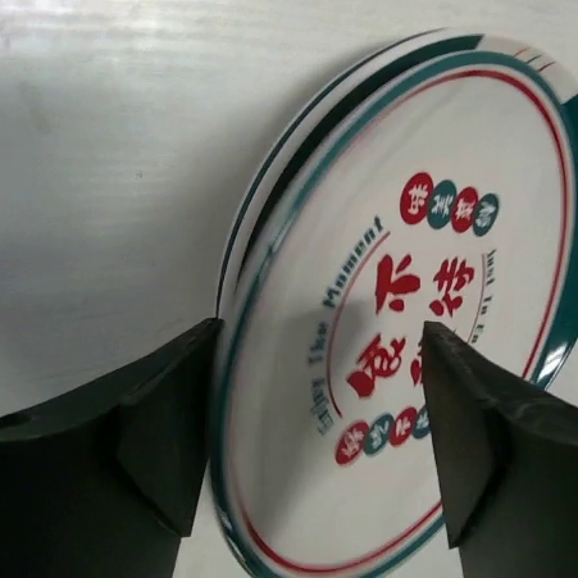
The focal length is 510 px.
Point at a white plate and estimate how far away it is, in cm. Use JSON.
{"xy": [454, 205], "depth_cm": 19.2}
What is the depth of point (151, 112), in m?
0.149
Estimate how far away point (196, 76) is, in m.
0.152
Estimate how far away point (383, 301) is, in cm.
18.6
